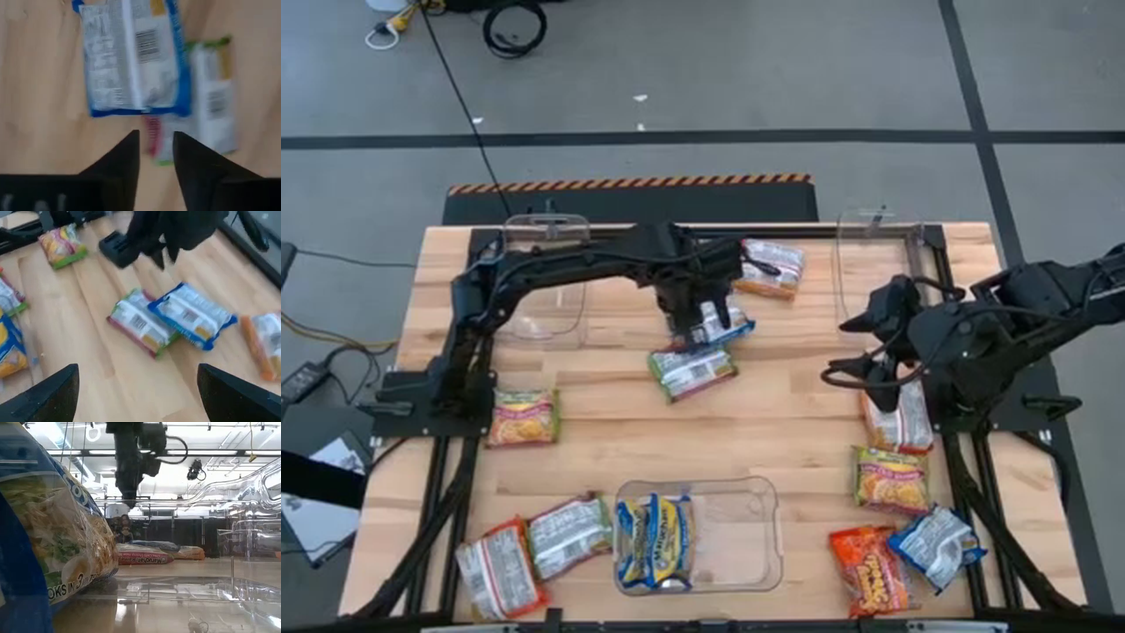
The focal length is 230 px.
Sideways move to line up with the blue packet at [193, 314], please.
12.9 cm to the right
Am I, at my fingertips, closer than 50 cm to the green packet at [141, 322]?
yes
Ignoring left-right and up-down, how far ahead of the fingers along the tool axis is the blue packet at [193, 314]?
31.9 cm
